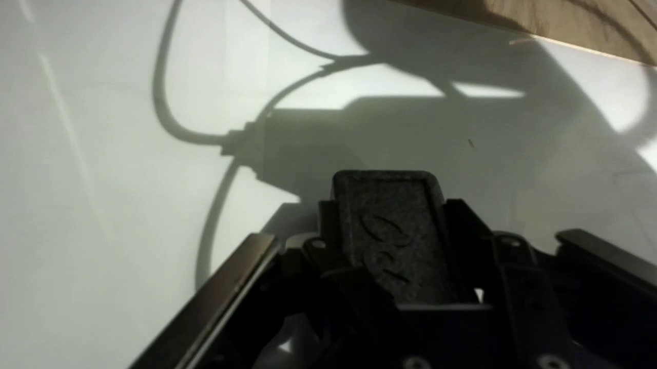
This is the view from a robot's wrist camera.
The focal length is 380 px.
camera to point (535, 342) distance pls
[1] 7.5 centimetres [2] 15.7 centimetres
[1]
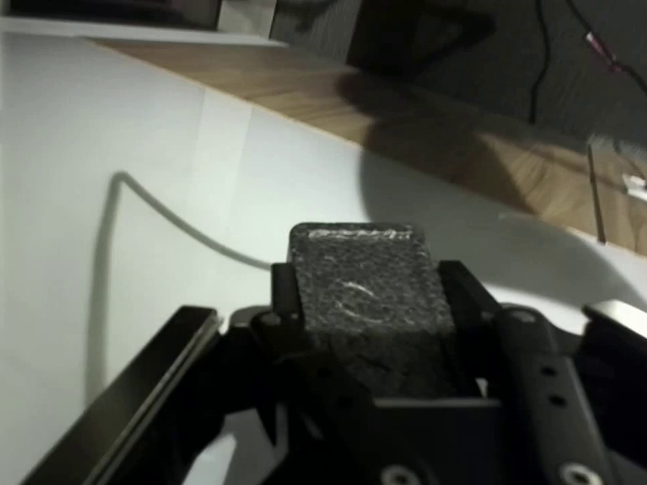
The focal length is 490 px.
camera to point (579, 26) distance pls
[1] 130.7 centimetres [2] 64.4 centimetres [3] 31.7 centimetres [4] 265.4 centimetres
[1]
